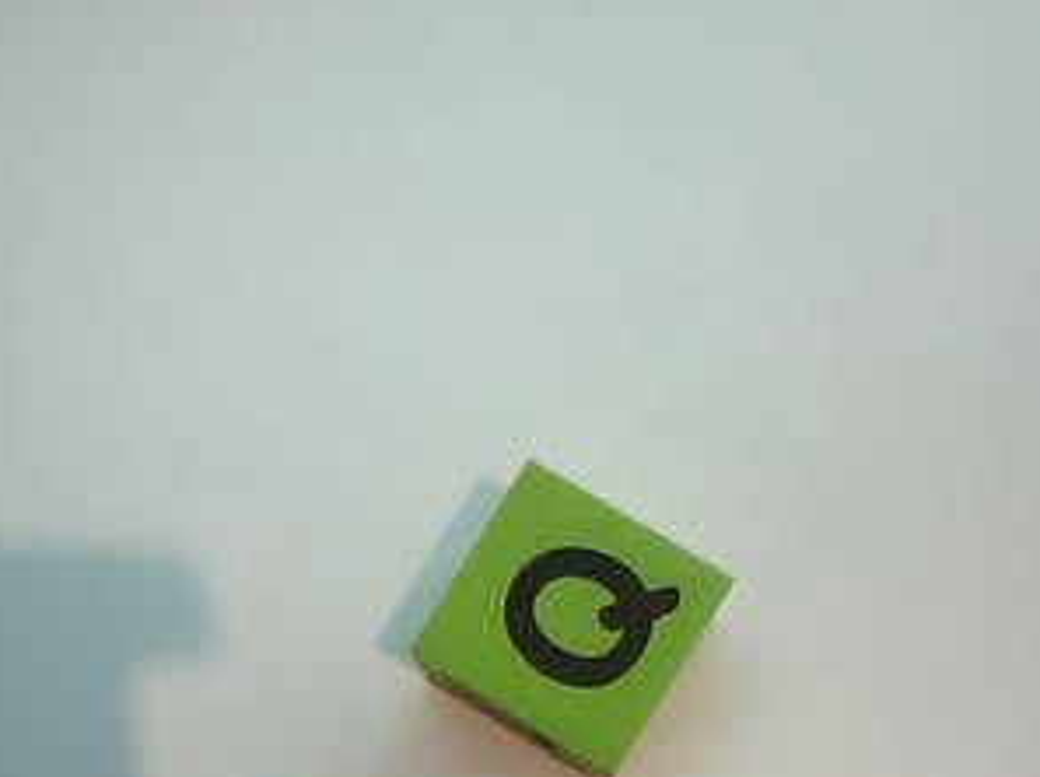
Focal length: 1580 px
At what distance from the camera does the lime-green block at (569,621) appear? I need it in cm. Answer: About 33.7 cm from the camera.
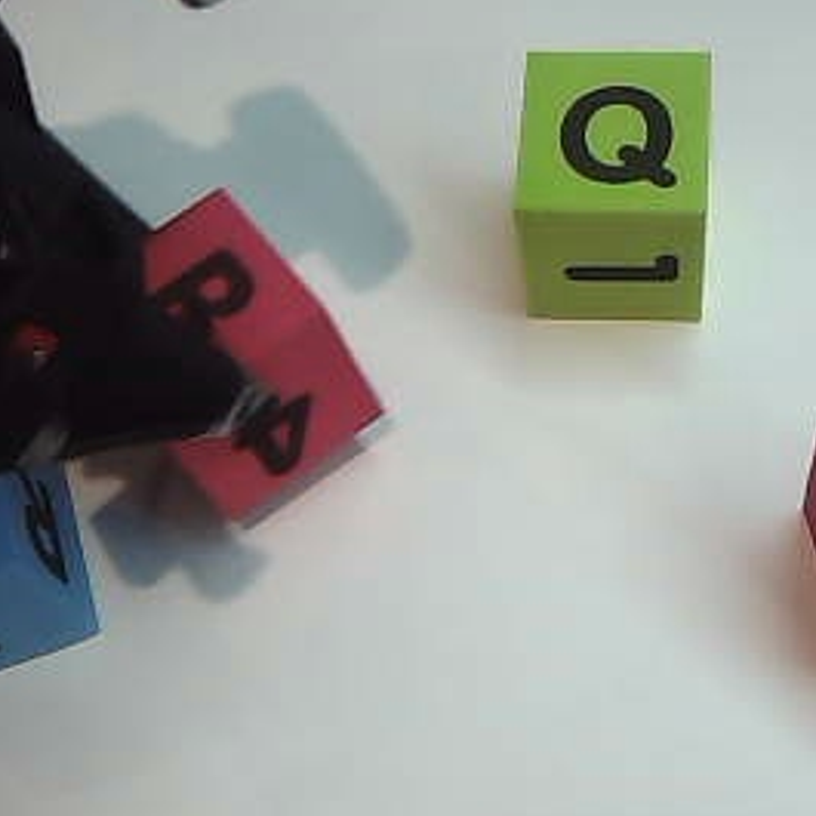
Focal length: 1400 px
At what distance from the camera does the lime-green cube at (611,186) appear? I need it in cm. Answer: About 35.7 cm from the camera.
